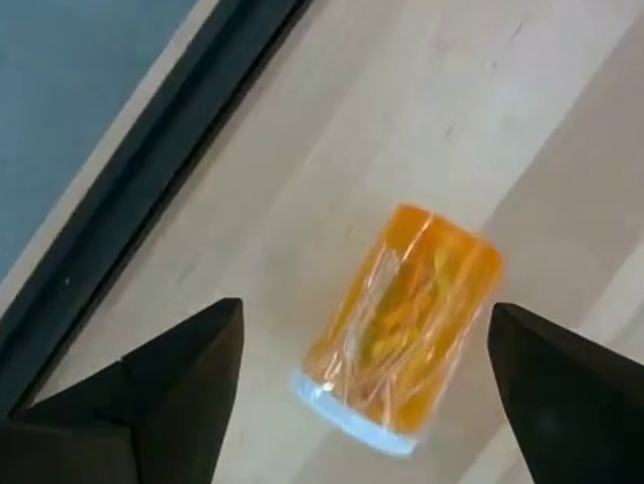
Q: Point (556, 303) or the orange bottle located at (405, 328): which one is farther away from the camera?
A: Point (556, 303)
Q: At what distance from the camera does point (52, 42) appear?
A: 0.926 m
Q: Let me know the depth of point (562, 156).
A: 0.186 m
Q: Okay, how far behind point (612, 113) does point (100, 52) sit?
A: 0.733 m
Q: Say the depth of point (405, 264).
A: 0.155 m
